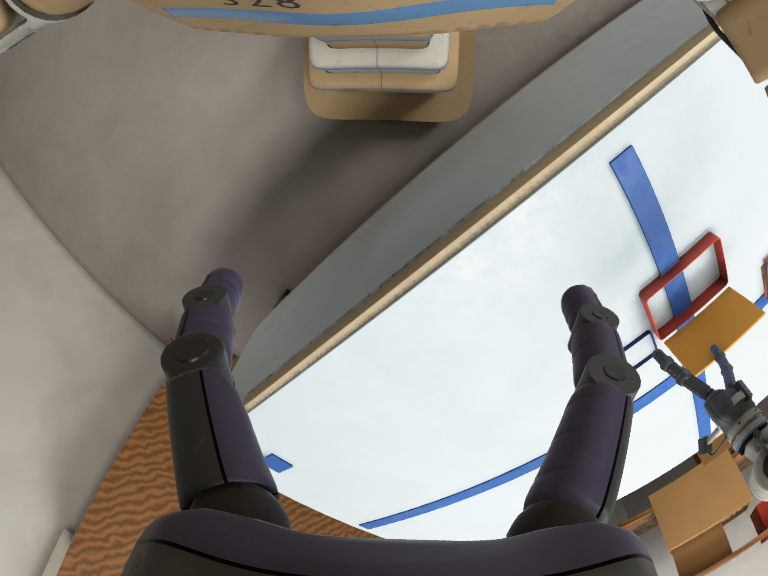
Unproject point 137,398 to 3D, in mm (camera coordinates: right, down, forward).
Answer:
(-1272, 570, 1435)

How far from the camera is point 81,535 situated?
638 millimetres

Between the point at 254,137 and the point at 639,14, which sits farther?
the point at 254,137

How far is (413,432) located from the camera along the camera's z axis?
0.72m

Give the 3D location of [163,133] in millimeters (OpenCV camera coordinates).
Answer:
(-921, -645, 1163)

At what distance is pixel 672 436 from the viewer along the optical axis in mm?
743

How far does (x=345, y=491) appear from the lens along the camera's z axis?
34.83 inches

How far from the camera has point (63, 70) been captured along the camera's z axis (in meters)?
0.96

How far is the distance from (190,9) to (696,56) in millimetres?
684

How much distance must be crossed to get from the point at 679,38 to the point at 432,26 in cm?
50.2

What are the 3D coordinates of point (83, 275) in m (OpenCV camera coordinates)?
(-1.748, -0.073, 1.511)

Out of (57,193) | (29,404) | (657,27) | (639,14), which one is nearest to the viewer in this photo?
(657,27)

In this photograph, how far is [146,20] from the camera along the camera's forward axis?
902mm

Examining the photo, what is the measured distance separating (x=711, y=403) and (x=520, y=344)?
34.3 cm

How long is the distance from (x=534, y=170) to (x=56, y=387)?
1.97 meters

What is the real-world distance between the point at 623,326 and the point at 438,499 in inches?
27.71

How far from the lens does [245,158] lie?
48.10 inches

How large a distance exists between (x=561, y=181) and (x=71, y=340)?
2074 millimetres

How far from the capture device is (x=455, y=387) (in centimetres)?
63.8

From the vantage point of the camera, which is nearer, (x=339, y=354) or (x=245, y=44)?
(x=339, y=354)

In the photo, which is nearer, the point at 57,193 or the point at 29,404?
the point at 29,404

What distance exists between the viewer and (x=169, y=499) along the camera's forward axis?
39.27 inches

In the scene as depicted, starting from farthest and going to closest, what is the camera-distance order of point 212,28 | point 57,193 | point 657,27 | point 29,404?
point 57,193, point 29,404, point 657,27, point 212,28
